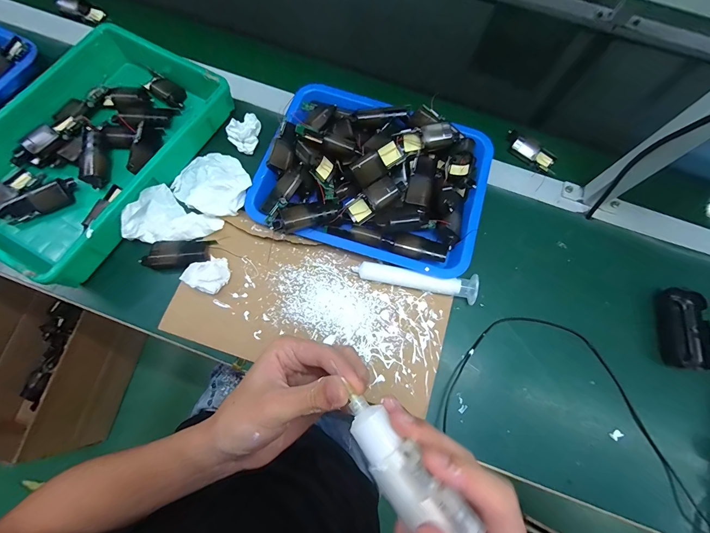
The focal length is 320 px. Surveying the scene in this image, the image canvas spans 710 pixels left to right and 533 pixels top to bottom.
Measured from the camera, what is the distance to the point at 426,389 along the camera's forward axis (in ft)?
1.363

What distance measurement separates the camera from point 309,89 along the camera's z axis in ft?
1.737

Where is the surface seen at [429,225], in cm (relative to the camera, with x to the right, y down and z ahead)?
(10.8, -5.9, 45.9)

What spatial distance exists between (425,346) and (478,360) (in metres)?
0.074

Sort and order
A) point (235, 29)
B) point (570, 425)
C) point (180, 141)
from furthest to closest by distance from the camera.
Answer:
point (235, 29) > point (180, 141) > point (570, 425)

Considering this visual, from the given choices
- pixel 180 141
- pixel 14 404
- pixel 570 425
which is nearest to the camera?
pixel 570 425

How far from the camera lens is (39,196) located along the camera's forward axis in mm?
467

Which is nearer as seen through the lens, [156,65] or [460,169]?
[460,169]

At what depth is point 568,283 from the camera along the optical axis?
19.60 inches

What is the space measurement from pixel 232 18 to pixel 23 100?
1570 millimetres

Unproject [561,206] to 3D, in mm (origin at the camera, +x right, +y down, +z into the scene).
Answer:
(337, -97, 519)

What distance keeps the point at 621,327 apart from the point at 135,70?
2.956 ft

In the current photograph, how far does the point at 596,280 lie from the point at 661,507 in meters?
0.290

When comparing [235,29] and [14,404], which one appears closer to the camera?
[14,404]

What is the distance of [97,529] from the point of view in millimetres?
265

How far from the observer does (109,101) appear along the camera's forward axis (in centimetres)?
53.8

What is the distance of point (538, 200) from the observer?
0.524 metres

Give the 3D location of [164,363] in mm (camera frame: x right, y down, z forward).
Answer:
(-666, 342, 1109)

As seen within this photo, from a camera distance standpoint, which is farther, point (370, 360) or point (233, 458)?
point (370, 360)

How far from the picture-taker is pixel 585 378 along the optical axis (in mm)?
437

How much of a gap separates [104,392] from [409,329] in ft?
3.569

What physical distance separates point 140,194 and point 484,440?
56.4 centimetres

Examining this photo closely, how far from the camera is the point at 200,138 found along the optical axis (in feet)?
1.634
